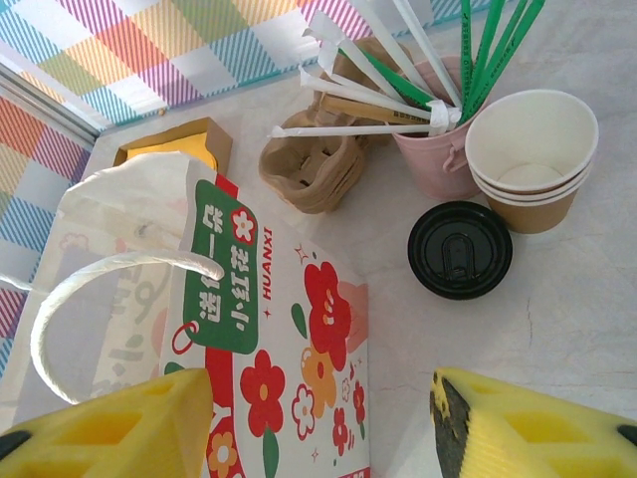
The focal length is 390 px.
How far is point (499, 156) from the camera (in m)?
0.36
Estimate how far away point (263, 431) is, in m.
0.21
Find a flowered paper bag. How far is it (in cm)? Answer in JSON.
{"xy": [277, 331], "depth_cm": 25.1}
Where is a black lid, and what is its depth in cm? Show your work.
Position in the image: (461, 246)
Endpoints: (408, 250), (512, 250)
Apparent size = 512 − 408 = 104 px
Real size ≈ 9.0 cm
Depth = focal length × real size ÷ apparent size = 390 × 9.0 ÷ 104 = 33.8 cm
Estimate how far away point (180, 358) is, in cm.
17.3
